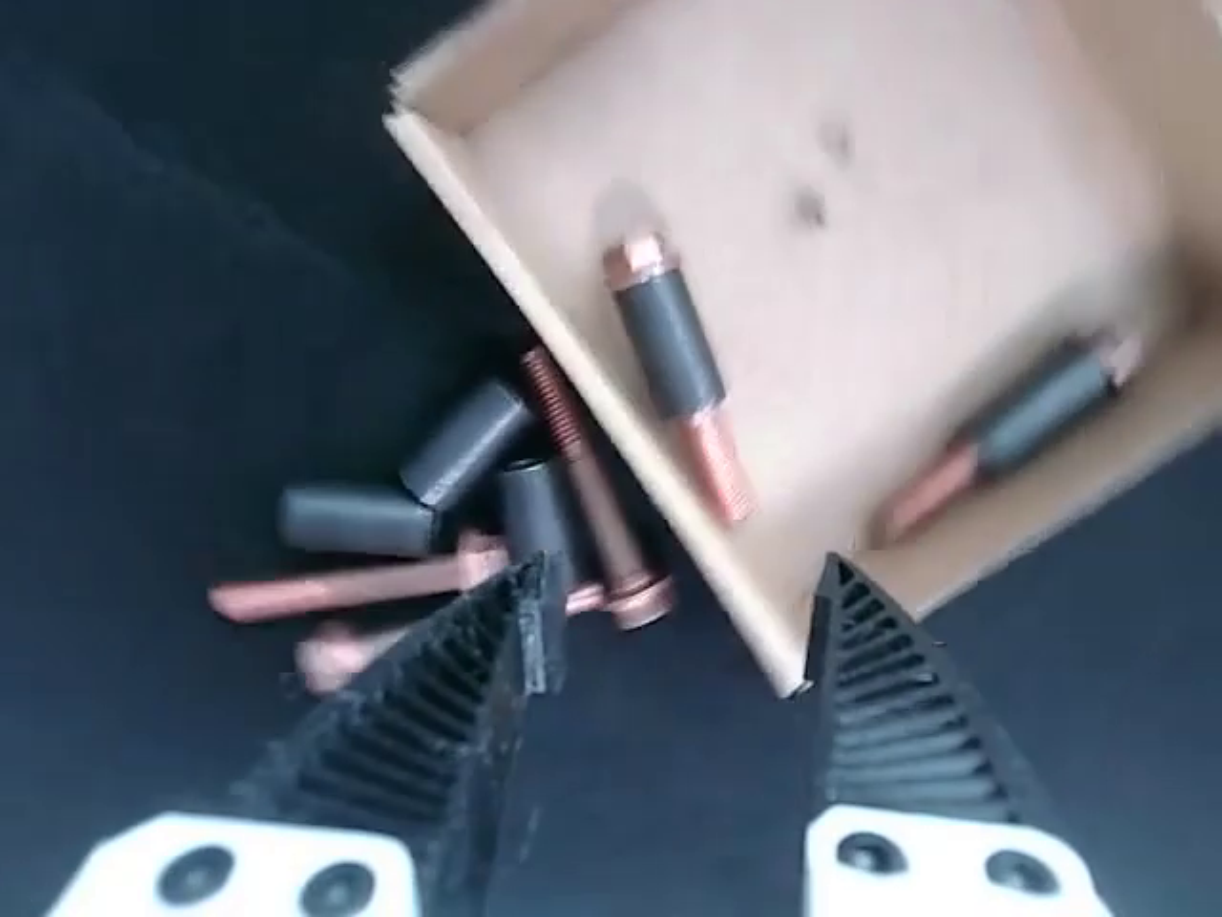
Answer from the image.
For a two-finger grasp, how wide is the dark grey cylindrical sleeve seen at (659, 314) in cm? 1.7
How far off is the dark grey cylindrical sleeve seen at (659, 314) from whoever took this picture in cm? 21.5
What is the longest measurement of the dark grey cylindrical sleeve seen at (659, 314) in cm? 3.5
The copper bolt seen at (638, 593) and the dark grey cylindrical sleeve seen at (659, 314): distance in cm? 7.6
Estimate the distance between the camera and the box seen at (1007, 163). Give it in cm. 22.6
